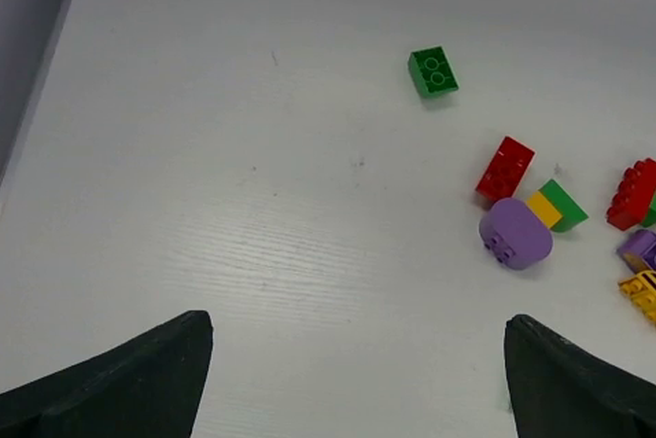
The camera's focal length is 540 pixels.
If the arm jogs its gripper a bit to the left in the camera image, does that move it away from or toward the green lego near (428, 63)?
Away from

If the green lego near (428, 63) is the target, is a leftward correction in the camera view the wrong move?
Yes

